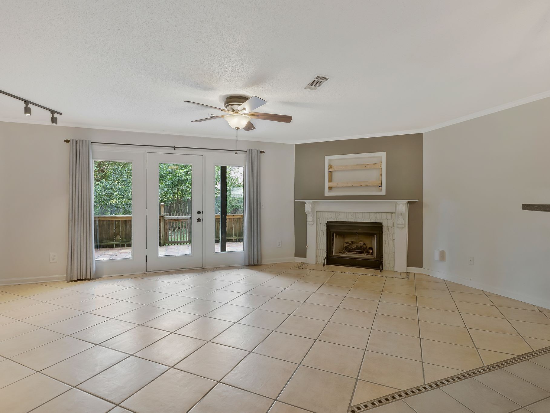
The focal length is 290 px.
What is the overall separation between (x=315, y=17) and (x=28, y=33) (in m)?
2.19

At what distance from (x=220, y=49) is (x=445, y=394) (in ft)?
10.0

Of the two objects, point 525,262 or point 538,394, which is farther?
point 525,262

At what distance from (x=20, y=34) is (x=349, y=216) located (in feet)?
16.9

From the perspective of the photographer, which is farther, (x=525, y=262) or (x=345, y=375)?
(x=525, y=262)

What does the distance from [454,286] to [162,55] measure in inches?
191

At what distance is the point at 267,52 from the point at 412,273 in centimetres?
450

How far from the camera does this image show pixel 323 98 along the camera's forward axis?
3602mm

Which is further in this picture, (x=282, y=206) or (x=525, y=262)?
(x=282, y=206)

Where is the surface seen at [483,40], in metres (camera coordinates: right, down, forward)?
(1.64, -1.30, 2.31)

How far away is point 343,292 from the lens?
13.7 feet

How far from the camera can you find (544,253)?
11.6ft

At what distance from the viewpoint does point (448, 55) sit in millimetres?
2539

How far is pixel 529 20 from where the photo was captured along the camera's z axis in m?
2.06

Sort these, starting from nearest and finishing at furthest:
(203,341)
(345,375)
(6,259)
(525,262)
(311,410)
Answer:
(311,410) → (345,375) → (203,341) → (525,262) → (6,259)

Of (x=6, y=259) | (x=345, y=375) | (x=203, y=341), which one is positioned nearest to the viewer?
(x=345, y=375)

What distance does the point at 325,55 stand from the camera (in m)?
2.57

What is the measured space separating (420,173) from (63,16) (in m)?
5.29

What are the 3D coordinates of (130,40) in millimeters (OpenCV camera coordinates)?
(-1154, -1323, 2343)

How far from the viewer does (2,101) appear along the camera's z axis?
3.76 meters

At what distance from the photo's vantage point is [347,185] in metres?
5.80

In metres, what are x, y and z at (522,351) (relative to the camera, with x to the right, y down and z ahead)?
(2.08, 1.22, 2.47)

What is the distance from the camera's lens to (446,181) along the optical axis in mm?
4828
